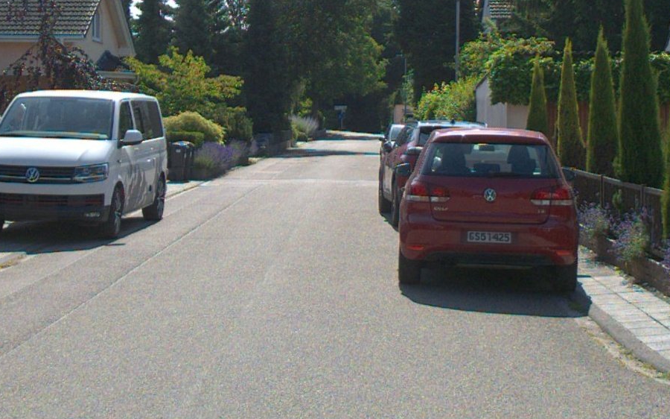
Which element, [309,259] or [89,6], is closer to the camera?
[309,259]

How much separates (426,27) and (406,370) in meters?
53.4

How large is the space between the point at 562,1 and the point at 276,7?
48.2 ft

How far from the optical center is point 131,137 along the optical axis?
53.9 ft

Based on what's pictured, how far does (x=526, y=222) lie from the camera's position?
1130 centimetres

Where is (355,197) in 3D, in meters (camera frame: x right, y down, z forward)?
(0.40, -0.24, 23.99)

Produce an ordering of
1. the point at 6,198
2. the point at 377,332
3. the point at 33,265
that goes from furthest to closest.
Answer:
the point at 6,198, the point at 33,265, the point at 377,332

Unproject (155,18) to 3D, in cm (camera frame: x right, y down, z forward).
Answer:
(-813, -826, 5396)

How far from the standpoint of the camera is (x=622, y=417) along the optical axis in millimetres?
6821

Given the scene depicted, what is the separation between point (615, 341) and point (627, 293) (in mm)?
2224

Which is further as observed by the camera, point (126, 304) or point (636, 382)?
point (126, 304)

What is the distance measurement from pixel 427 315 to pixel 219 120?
3176 cm

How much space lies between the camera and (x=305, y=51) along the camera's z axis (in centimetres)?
6025

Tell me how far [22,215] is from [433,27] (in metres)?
45.9

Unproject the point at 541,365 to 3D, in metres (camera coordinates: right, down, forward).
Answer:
(1.38, 0.99, 8.21)

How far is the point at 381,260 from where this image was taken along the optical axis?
13.7m

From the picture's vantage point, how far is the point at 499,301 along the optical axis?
1106 cm

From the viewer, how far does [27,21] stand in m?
38.3

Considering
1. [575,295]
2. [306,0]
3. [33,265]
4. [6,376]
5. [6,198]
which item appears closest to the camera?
[6,376]

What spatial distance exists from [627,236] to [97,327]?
18.4 ft

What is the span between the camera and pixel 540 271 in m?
11.7

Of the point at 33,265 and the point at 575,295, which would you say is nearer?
the point at 575,295

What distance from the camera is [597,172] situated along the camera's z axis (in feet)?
50.3
